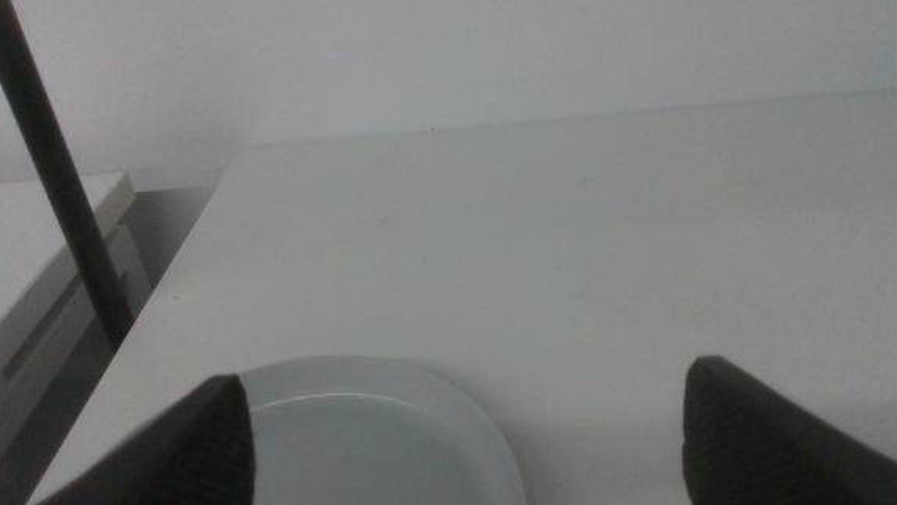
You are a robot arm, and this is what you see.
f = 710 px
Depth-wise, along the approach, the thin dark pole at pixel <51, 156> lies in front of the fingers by 0.28m.
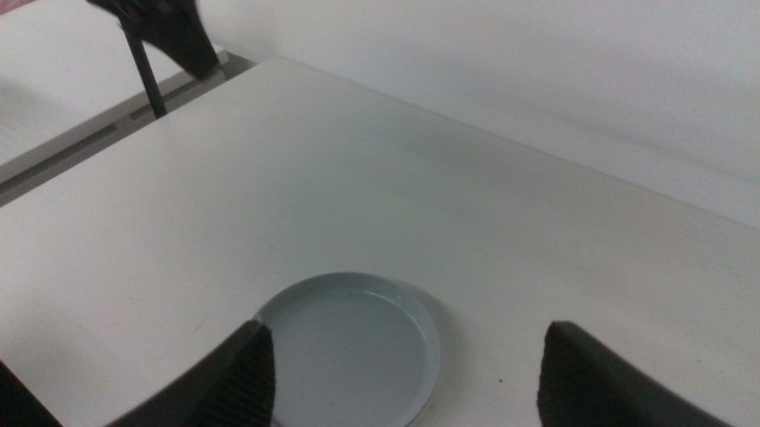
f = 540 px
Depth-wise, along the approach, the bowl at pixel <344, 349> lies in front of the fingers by 0.33m.
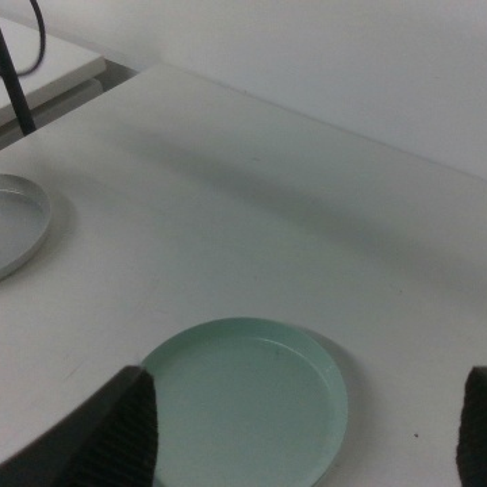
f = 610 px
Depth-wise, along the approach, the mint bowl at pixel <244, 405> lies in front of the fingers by 0.32m.
